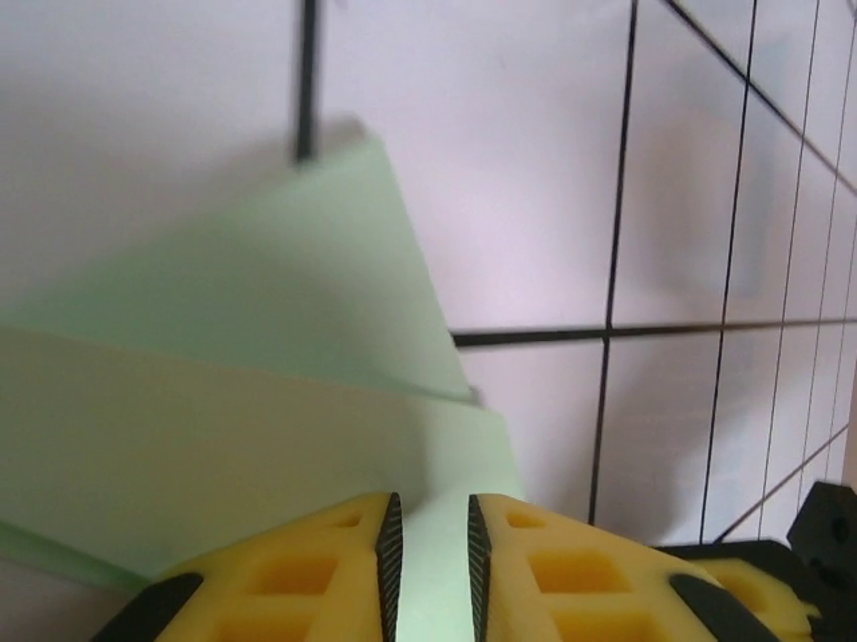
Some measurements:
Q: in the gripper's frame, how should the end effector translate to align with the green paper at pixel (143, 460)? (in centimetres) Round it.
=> left 4 cm and up 3 cm
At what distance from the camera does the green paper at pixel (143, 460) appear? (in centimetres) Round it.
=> 7 cm
